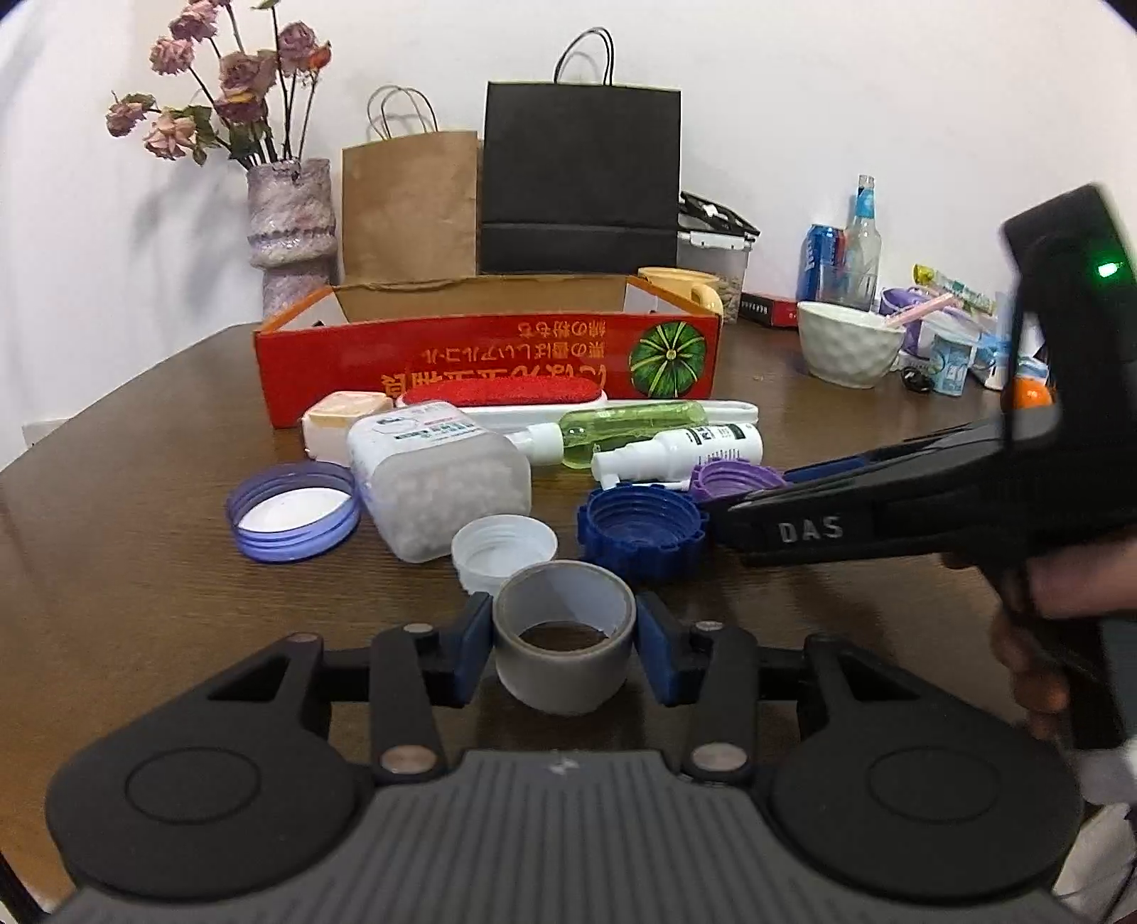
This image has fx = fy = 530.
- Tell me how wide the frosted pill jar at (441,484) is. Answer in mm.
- Around 67 millimeters.
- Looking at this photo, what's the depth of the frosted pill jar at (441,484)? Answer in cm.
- Around 20.8 centimeters.
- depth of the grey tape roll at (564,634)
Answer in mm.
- Around 169 millimeters.
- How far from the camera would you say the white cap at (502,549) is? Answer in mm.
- Around 203 millimeters.
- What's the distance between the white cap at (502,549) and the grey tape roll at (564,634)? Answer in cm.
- Around 4.7 centimeters.
